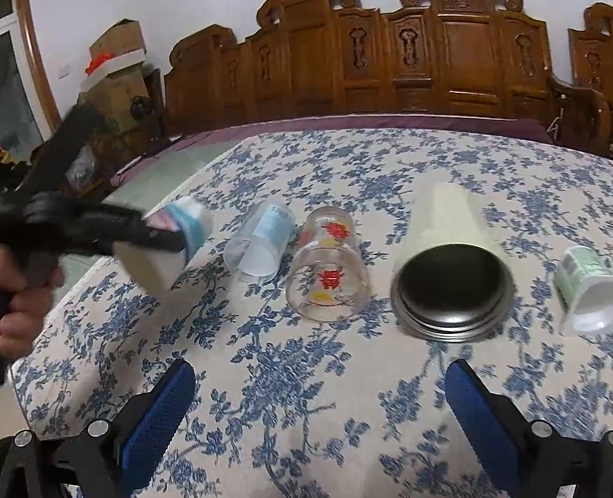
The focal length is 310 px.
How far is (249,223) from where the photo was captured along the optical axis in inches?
12.49

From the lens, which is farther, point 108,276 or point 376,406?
point 108,276

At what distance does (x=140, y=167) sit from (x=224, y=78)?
66.5 cm

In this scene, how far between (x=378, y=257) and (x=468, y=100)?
3.601 ft

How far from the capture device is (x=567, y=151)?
453 millimetres

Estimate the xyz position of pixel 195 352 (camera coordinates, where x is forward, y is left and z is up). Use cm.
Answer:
(26.3, 10.4, -9.4)

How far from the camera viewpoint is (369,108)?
1.236 metres

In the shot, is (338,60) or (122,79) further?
(122,79)

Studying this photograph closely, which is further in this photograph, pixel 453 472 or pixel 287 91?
pixel 287 91

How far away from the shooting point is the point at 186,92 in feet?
5.431

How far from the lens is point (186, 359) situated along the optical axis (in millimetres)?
260

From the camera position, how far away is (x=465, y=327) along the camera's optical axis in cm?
21.3

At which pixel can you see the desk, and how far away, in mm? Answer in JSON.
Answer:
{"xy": [322, 441], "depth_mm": 179}

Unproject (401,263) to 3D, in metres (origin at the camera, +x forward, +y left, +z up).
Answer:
(0.196, -0.062, -0.009)

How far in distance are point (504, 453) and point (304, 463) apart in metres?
0.151

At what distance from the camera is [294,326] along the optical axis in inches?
10.49

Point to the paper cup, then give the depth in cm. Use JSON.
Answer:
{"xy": [171, 259], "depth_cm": 24.9}

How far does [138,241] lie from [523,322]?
31.7cm

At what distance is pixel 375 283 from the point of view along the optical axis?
0.941 feet
